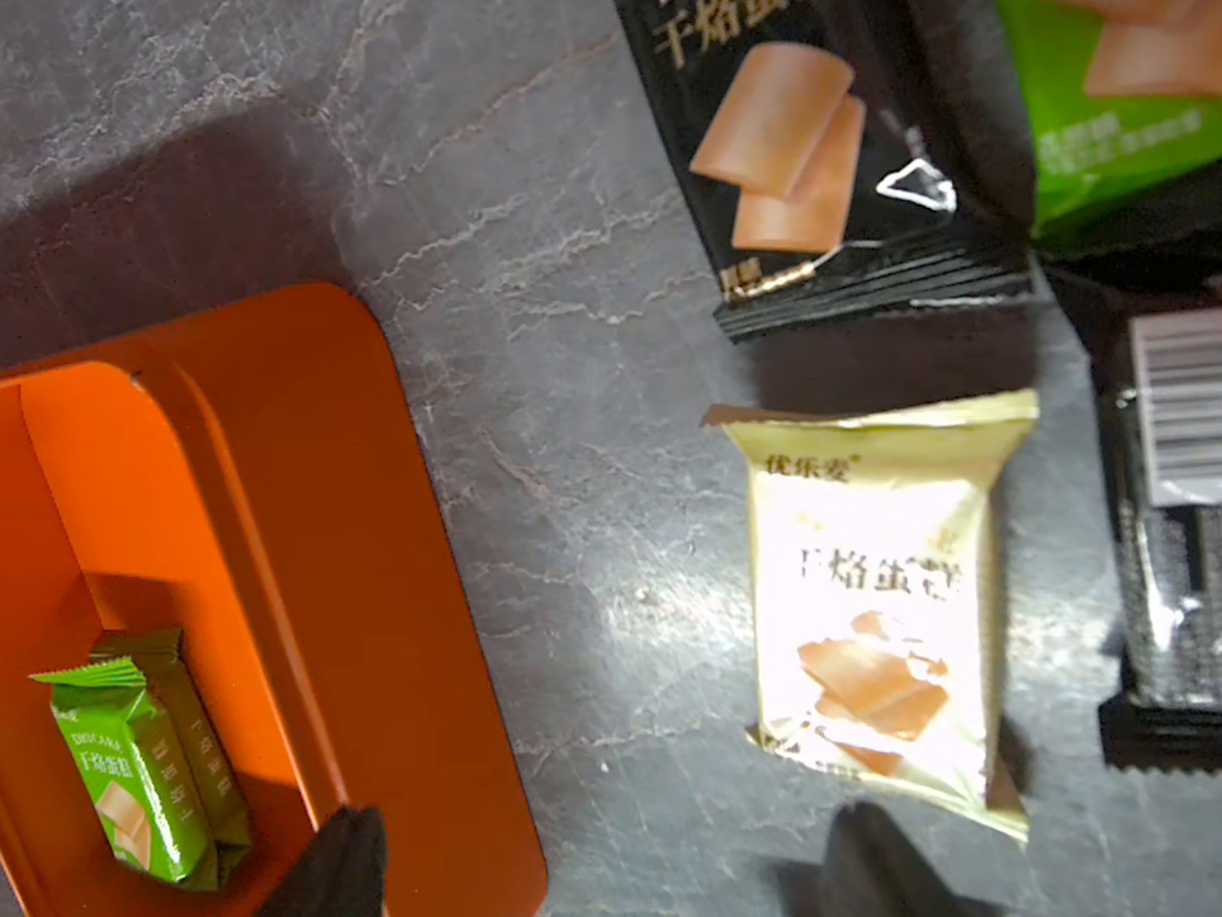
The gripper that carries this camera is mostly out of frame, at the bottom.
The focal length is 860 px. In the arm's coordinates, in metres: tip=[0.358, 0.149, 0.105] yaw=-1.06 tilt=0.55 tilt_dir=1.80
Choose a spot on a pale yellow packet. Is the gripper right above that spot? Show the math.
Pale yellow packet: pixel (875, 515)
Spot straight below the gripper: (810, 552)
Gap right in the picture: about 0.010 m
Gap up in the picture: about 0.010 m
Picture right, in the arm's axes = (cos(yaw), sin(yaw)) = (cos(-1.06), sin(-1.06)) = (0.489, -0.872)
Picture up, in the arm's axes = (-sin(yaw), cos(yaw)) = (0.872, 0.489)
Move = gap right * picture right + gap up * picture up = 0.010 * (0.489, -0.872) + 0.010 * (0.872, 0.489) = (0.014, -0.004) m
Target = tip + move = (0.358, 0.149) + (0.014, -0.004) = (0.372, 0.145) m
Length of the move = sqrt(0.014^2 + (-0.004)^2) = 0.015 m
Lined up (within 0.02 m)? 0.015 < 0.02, so yes
